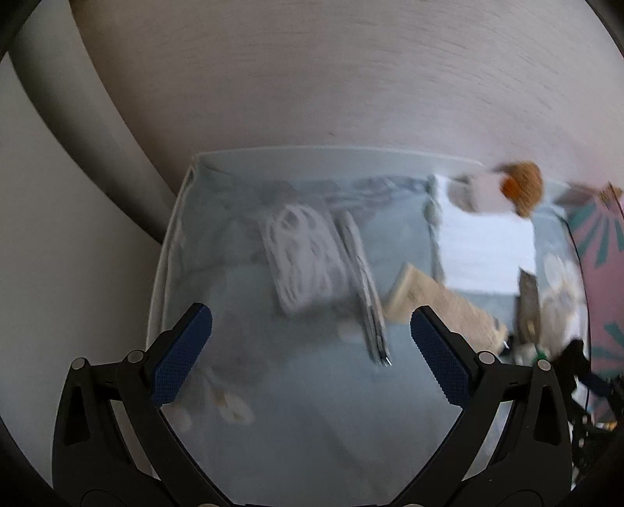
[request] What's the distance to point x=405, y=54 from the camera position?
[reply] about 8.6 cm
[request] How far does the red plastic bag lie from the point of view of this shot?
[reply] no red plastic bag in view
